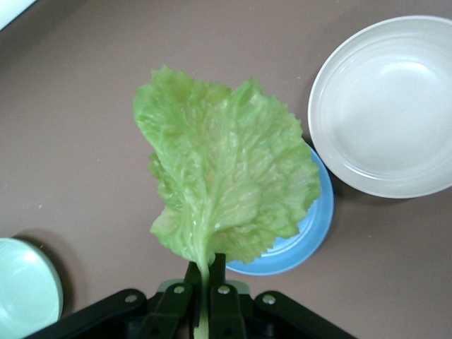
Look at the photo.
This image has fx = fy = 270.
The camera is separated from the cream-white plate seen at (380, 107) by 0.327 m.
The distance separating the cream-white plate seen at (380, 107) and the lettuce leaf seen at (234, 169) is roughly 0.276 m.
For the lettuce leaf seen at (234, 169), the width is 0.083 m.
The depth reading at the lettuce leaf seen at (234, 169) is 0.133 m.
